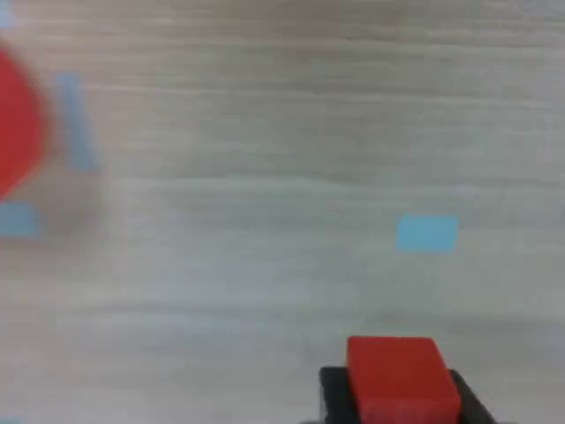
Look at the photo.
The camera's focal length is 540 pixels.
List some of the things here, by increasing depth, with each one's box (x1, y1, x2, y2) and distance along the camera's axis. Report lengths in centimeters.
- blue tape piece: [57, 73, 97, 170]; 23.9 cm
- blue tape piece: [396, 216, 459, 252]; 25.6 cm

